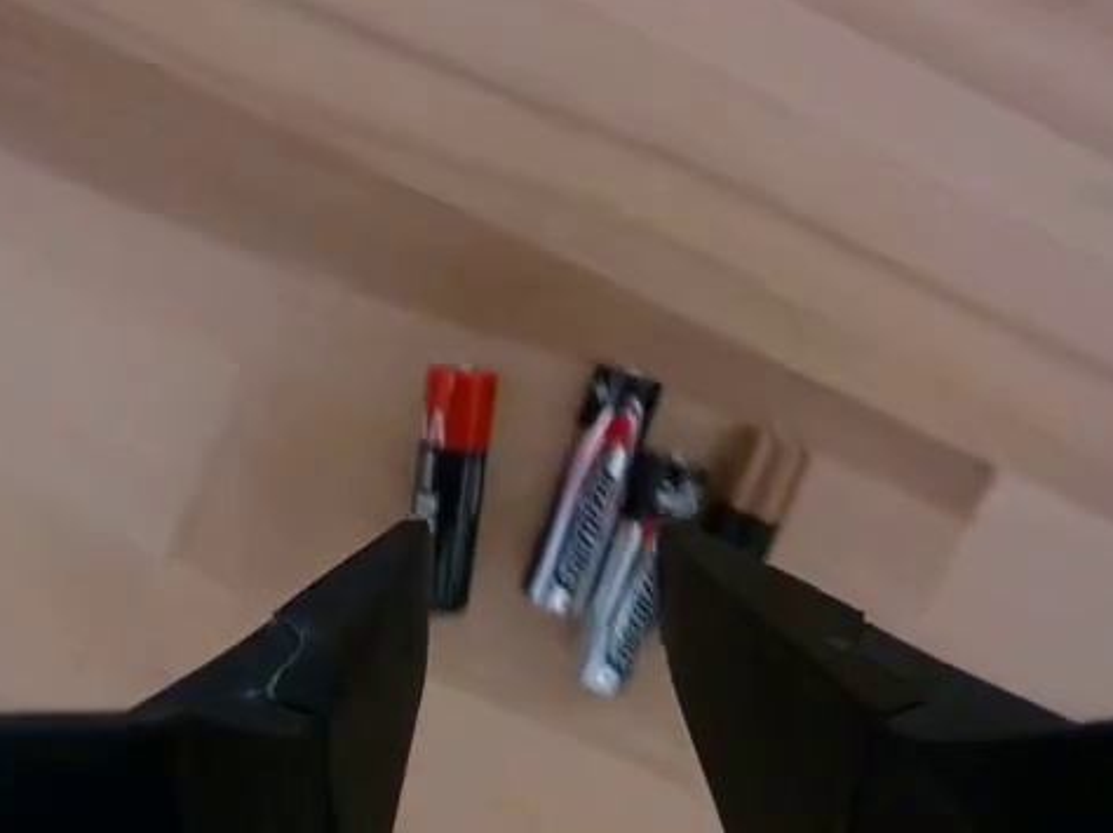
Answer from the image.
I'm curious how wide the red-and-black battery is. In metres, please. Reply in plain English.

About 0.013 m, judging by the image.

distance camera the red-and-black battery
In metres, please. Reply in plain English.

I'd estimate 0.149 m.

